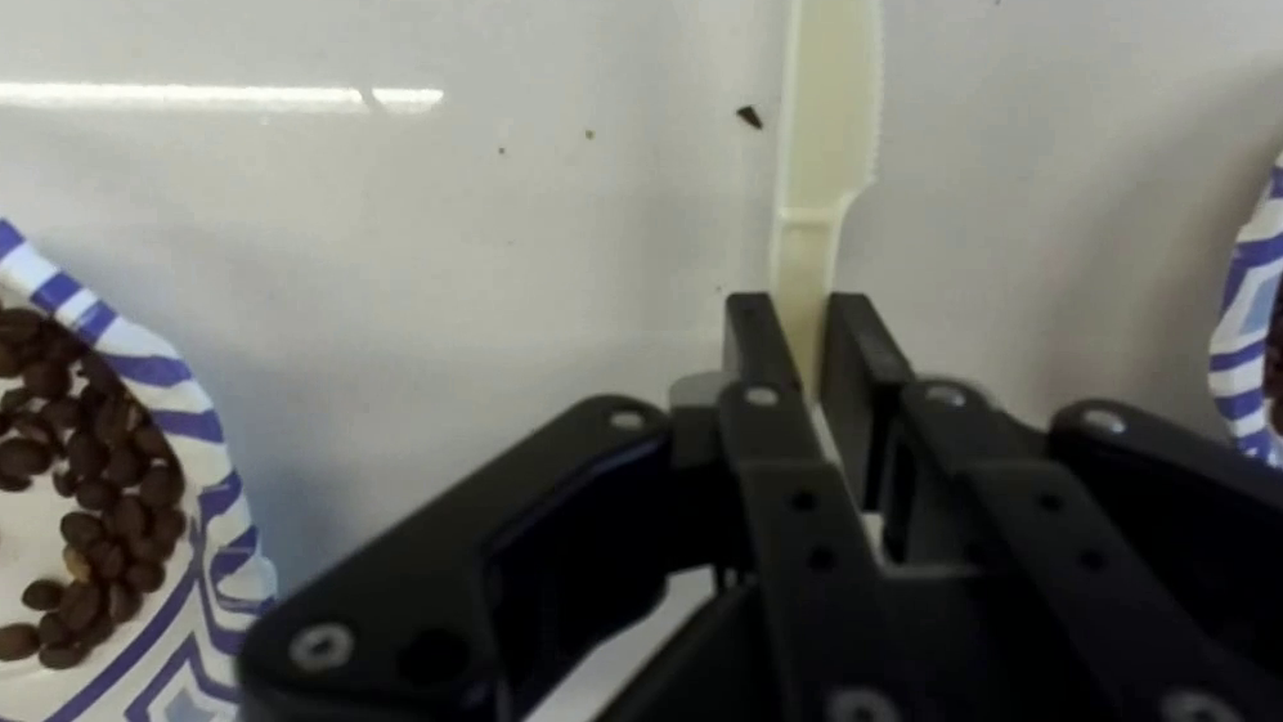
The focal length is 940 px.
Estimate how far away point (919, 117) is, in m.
0.198
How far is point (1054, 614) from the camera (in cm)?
8.1
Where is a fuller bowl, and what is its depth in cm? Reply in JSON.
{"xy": [1265, 272], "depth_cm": 17.3}
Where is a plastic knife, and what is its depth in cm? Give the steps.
Pixel: (830, 66)
Edges: (782, 92), (882, 100)
Apparent size = √((882 - 782)² + (100 - 92)²) = 100 px
Real size ≈ 1.7 cm
Depth = focal length · real size / apparent size = 940 · 1.7 / 100 = 16.0 cm
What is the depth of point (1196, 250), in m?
0.212
